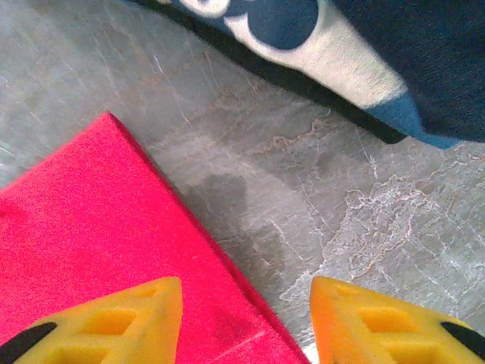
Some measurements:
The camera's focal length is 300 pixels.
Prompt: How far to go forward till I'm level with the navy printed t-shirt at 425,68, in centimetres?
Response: approx. 1.5 cm

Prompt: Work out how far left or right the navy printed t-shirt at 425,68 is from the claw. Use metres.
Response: right by 0.047 m

